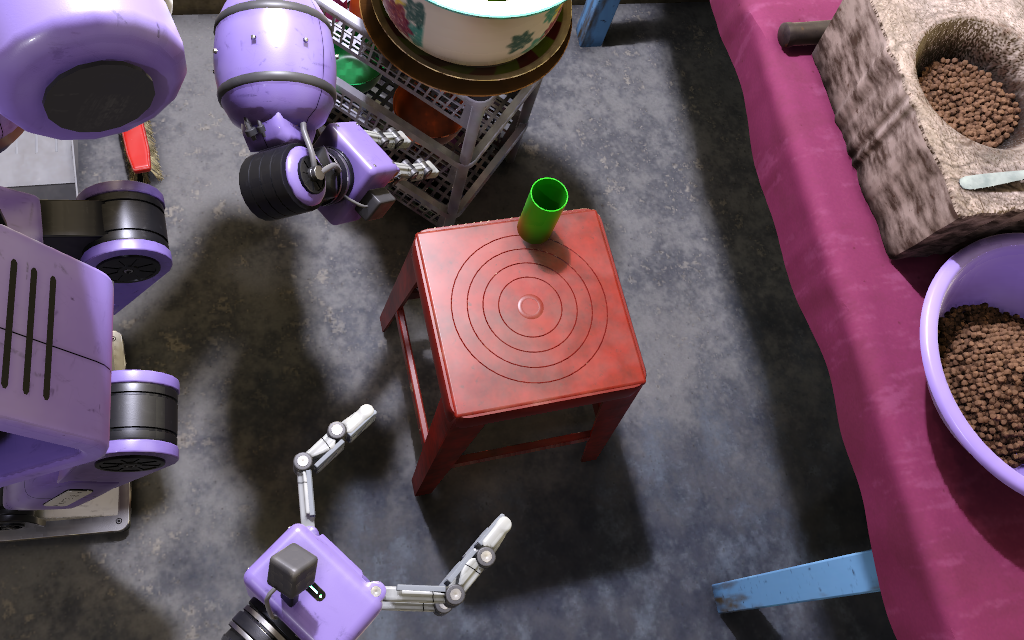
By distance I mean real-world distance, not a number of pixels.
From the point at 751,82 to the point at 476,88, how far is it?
13.32 inches

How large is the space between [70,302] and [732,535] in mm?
1182

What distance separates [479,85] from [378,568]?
0.71 metres

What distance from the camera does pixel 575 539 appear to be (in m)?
1.40

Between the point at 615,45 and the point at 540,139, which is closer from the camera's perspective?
the point at 540,139

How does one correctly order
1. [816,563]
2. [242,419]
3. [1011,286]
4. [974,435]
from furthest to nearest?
[242,419]
[816,563]
[1011,286]
[974,435]

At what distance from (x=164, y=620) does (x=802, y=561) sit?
982 mm

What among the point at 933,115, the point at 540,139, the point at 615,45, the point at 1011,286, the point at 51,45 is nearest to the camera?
the point at 51,45

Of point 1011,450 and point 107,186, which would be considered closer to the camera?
point 1011,450

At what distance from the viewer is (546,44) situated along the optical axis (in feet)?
3.81

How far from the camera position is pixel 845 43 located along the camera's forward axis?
956 mm

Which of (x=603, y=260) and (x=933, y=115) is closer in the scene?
(x=933, y=115)

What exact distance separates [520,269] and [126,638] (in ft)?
2.46

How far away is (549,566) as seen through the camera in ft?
4.52

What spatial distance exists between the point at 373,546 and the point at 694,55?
113.7cm

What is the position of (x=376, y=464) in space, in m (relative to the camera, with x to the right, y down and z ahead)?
(-0.210, 0.224, 1.386)

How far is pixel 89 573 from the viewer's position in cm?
126.0

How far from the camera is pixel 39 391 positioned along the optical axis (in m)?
0.46

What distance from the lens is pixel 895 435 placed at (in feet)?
2.86

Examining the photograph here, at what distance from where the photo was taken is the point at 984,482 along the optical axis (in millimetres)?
868

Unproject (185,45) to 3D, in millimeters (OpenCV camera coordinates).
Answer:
(-582, -489, 1592)

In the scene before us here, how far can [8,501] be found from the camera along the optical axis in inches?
42.90

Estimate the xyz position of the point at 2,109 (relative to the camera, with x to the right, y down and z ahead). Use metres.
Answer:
(-0.206, -0.085, 0.361)
